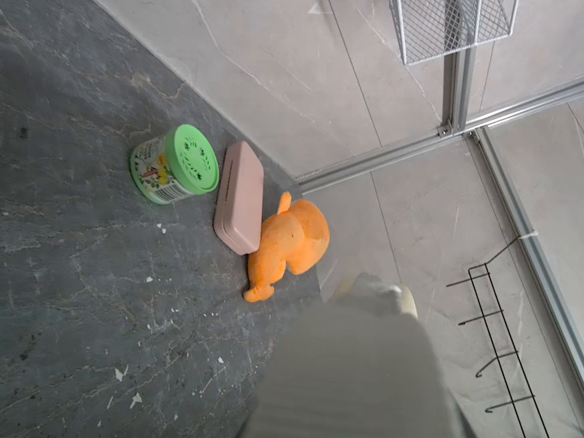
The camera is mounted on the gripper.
In the real scene, the point at (x=576, y=205) and the point at (x=19, y=309) are separated by 87.7 centimeters, point to point.
How much farther the point at (x=576, y=205) is than the point at (x=299, y=35) from the camera: 16.0 centimeters.
The camera sees the point at (x=19, y=309) at a depth of 24.4 centimeters.
A straight line from the point at (x=531, y=260) to the point at (x=299, y=35) would be 61.4 centimeters long.
The point at (x=232, y=312) is at a depth of 44.4 centimeters.
